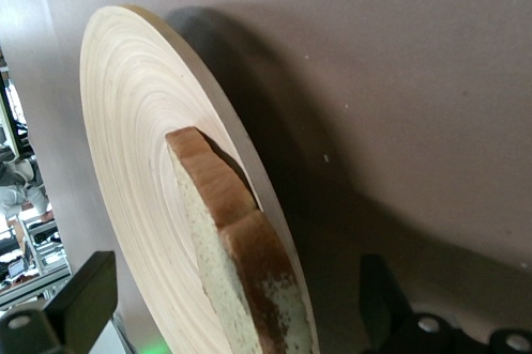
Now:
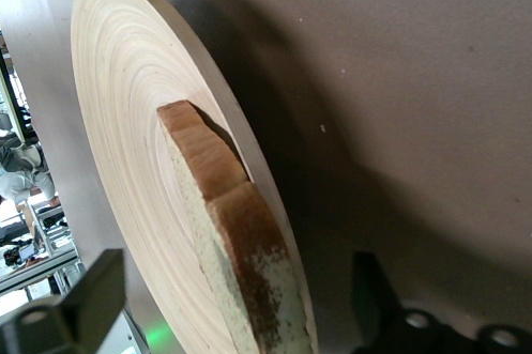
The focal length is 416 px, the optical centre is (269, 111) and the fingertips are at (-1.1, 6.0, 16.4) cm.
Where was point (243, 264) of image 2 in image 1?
[254, 290]
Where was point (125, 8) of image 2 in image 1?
[137, 38]
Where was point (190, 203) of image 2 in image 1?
[197, 227]
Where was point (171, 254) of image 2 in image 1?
[172, 274]
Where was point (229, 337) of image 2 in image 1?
out of view
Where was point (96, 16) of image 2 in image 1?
[107, 44]
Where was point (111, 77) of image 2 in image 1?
[118, 101]
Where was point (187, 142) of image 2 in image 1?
[198, 170]
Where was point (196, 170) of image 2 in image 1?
[208, 198]
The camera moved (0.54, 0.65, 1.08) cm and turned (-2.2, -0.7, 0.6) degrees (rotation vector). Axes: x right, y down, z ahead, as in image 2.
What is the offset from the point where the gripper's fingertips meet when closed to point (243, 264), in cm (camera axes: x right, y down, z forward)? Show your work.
Match in image 1: (254, 290)
Lens distortion: small
Without the rotation = (254, 290) rotated by (2.2, 0.7, -0.6) degrees = (261, 271)
Shift in x = 261 − 243 = 18 px
Pixels from centre = 261 − 269 = -8 px
Depth = (focal length × move right − pixels from centre × move ahead) ÷ shift = (416 × 0.54 − (-8) × 1.08) ÷ 18 = (224.64 − (-8.64)) ÷ 18 = 233.28 ÷ 18 = 13.0 cm
Right of the camera = (x − centre x) × depth ÷ focal length = (243 − 269) × 13.0 ÷ 416 = -0.8 cm
Down from the camera = (y − centre y) × depth ÷ focal length = (264 − 111) × 13.0 ÷ 416 = 4.8 cm
From the fingertips = (right, down, depth) − fingertips = (-0.8, 4.8, 13.0) − (-1.1, 6.0, 16.4) = (0.3, -1.2, -3.4) cm
If I closed now, would that point be between the fingertips? maybe
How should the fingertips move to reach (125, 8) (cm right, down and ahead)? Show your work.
Match in image 1: (137, 38)
Lens distortion: small
Without the rotation = (137, 38) rotated by (2.2, 0.7, -0.6) degrees = (141, 23)
Shift in x = 141 − 125 = 16 px
Pixels from centre = 141 − 269 = -128 px
Depth = (focal length × move right − pixels from centre × move ahead) ÷ shift = (416 × 0.54 − (-128) × 1.08) ÷ 16 = (224.64 − (-138.24)) ÷ 16 = 362.88 ÷ 16 = 22.7 cm
Right of the camera = (x − centre x) × depth ÷ focal length = (125 − 269) × 22.7 ÷ 416 = -7.9 cm
Down from the camera = (y − centre y) × depth ÷ focal length = (8 − 111) × 22.7 ÷ 416 = -5.6 cm
From the fingertips = (right, down, depth) − fingertips = (-7.9, -5.6, 22.7) − (-1.1, 6.0, 16.4) = (-6.8, -11.6, 6.3) cm
If I closed now, would that point be between the fingertips? no
